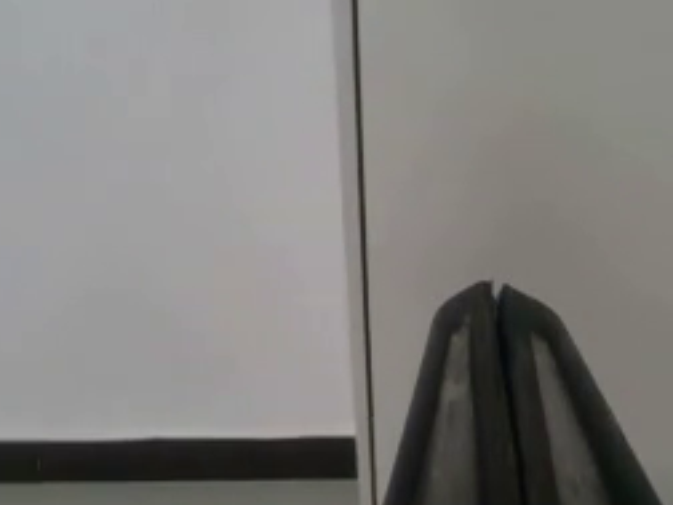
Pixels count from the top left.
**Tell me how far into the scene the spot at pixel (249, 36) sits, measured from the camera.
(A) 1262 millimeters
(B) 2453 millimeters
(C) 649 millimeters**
C

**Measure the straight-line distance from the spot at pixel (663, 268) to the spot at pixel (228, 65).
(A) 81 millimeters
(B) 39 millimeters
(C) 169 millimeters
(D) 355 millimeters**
D

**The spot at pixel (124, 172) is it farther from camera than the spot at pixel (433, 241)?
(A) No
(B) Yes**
B

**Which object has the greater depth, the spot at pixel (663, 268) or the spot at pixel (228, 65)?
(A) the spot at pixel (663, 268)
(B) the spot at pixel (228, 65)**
B

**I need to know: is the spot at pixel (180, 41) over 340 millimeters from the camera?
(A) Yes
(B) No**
A

